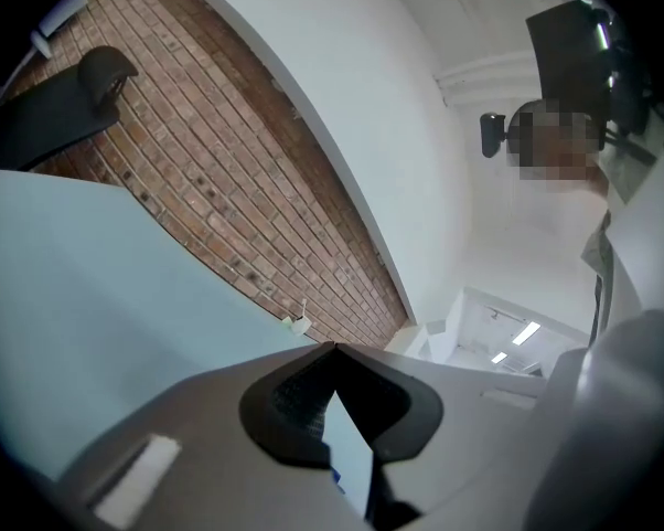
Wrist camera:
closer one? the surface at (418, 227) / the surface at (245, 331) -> The surface at (245, 331) is nearer.
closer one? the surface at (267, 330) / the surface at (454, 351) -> The surface at (267, 330) is nearer.
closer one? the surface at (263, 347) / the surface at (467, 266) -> The surface at (263, 347) is nearer.
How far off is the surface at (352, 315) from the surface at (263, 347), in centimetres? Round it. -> Just about 76 cm.
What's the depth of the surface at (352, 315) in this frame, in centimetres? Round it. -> It's about 112 cm away.
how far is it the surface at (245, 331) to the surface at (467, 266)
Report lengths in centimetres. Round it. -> Straight line: 230 cm.
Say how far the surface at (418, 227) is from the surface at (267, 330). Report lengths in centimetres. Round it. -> My estimate is 104 cm.
